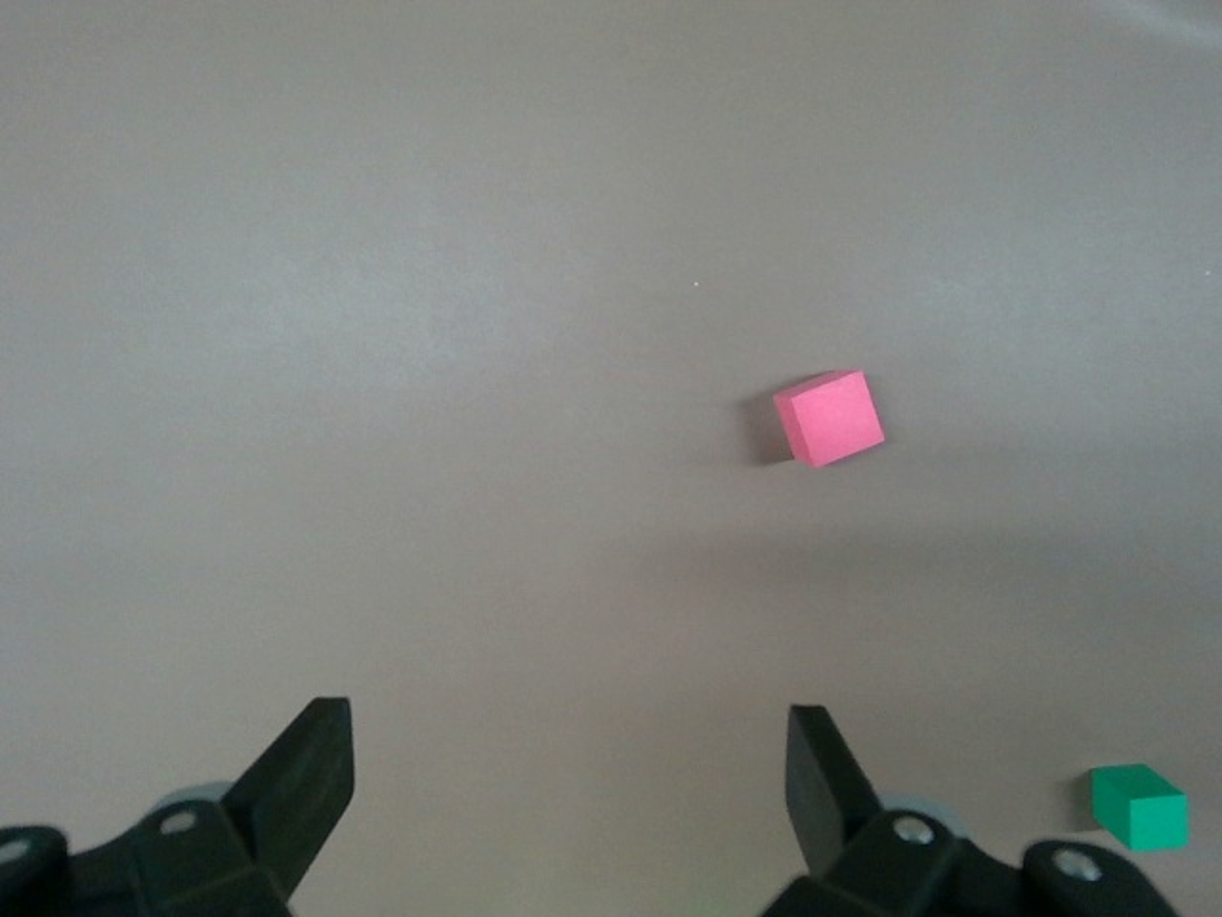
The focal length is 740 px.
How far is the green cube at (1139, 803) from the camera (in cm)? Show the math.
Actual size ≈ 7.2 cm
Edge pixels: (1137, 764), (1142, 850)
Size in the image = √((1142 - 1137)² + (850 - 764)²) = 86 px
Distance = focal length × actual size / size in the image = 740 × 7.2 / 86 = 62.0 cm
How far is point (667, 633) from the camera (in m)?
0.657
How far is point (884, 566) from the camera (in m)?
0.651
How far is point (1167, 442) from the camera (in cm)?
64.0
